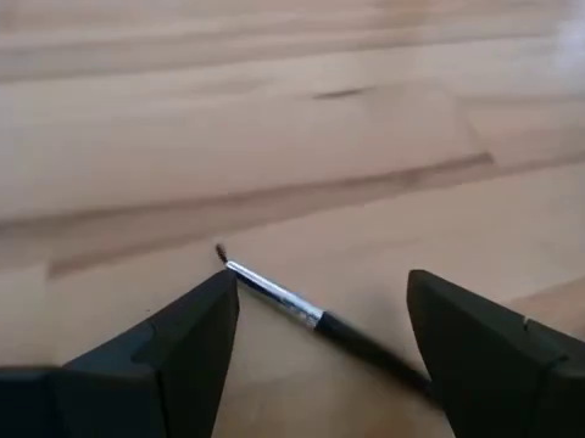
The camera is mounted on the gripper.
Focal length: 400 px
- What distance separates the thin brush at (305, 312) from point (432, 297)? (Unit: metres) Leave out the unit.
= 0.034
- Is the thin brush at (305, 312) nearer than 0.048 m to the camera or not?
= no
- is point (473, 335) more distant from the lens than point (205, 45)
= no
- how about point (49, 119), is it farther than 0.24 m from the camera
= no
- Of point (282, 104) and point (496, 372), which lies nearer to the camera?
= point (496, 372)
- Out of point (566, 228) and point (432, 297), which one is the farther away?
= point (566, 228)
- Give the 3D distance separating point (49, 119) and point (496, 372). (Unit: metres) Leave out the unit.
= 0.135
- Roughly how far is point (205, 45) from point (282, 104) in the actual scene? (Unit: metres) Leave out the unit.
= 0.037
